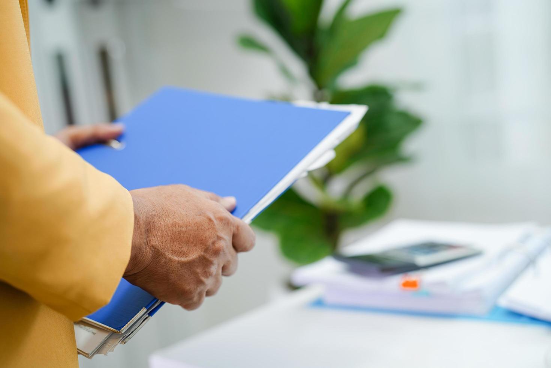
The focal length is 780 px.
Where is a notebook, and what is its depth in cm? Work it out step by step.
Location: (211, 164)
Endpoints: (75, 328), (352, 104)
Apparent span = sqrt((352 - 75)**2 + (328 - 104)**2) = 356 px
Physical span ~ 29.0 cm
Distance = focal length * physical span / apparent span = 780 * 29.0 / 356 = 63.5 cm
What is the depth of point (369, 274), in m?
0.736
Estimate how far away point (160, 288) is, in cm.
53.3
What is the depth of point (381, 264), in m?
0.718
